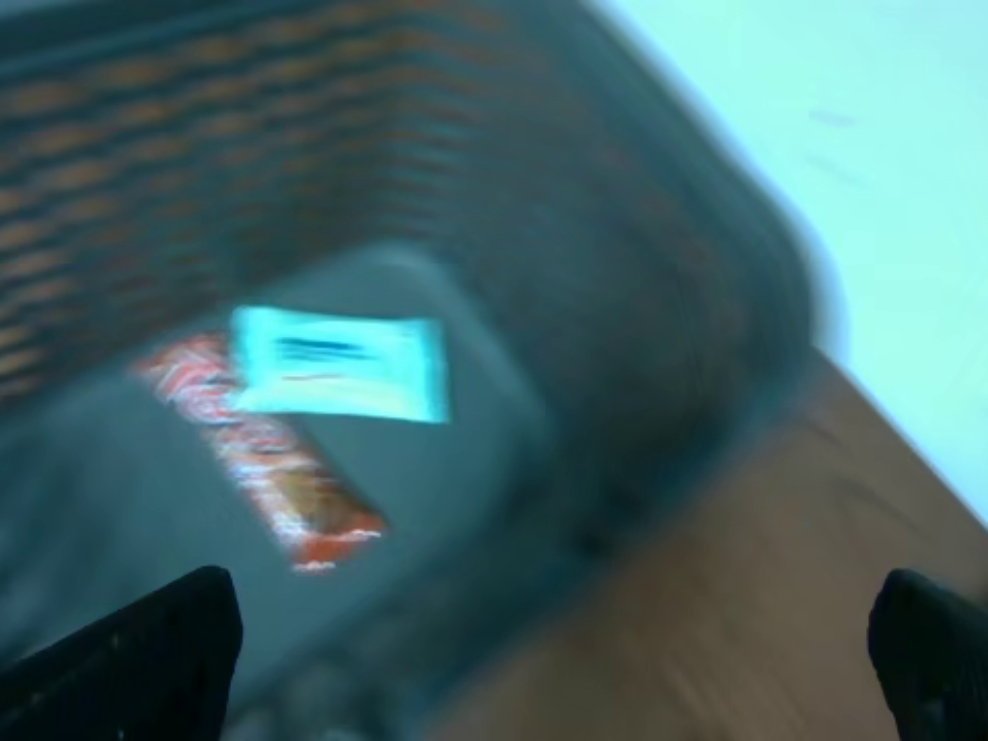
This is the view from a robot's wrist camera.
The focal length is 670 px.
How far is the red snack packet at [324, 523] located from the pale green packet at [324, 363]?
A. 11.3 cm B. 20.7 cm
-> A
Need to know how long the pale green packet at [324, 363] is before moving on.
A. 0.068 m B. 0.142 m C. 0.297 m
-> B
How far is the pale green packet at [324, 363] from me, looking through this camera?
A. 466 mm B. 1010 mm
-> A
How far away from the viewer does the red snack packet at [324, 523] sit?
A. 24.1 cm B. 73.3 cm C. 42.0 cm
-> C
